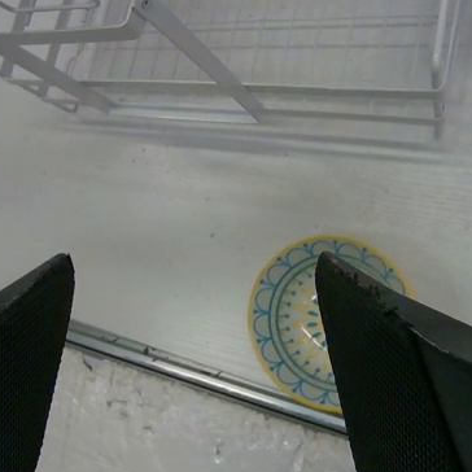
lateral offset of the yellow-centred bowl seen at (293, 317) from the gripper fingers? (in centimeters)
Right by 7.5 centimeters
Approach-axis distance from fingertips to the yellow-centred bowl seen at (293, 317), please. (in centimeters)
Approx. 10.1 centimeters
